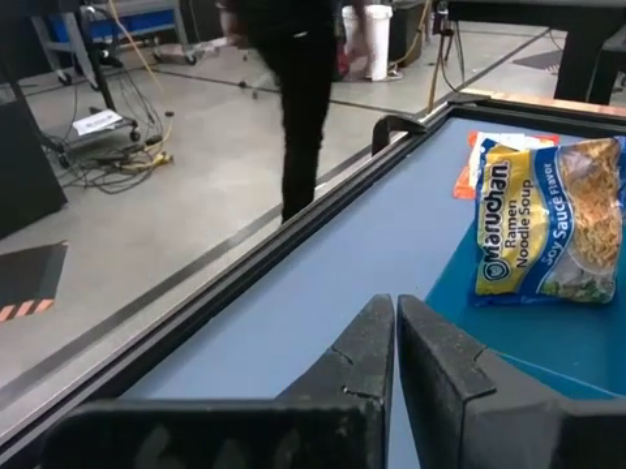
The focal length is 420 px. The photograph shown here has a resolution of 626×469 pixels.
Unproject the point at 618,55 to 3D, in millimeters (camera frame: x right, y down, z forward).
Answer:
(641, -377, 820)

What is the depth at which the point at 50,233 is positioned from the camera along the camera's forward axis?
2190mm

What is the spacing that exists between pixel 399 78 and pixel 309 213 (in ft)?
12.677

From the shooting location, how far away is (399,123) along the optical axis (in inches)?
24.58

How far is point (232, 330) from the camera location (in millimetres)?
347

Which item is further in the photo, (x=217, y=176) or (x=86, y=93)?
(x=86, y=93)

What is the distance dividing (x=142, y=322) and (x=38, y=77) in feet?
11.349

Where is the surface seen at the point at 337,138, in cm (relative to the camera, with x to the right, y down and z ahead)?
(17.1, -64.8, 286.9)

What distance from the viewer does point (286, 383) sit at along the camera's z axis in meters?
0.299

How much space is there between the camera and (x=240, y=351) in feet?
1.077

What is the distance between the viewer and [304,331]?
338 millimetres

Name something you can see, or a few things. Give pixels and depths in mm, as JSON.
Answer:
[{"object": "blue-and-yellow packet", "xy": [554, 222], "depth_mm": 304}]

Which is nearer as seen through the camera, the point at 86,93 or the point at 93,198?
the point at 93,198

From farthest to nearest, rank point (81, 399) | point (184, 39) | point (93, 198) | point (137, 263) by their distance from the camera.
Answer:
point (184, 39)
point (93, 198)
point (137, 263)
point (81, 399)

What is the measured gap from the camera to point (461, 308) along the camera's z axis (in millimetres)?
330

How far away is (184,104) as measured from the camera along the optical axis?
3.726m

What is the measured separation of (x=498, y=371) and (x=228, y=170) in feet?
8.659

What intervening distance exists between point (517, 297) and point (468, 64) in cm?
419.0
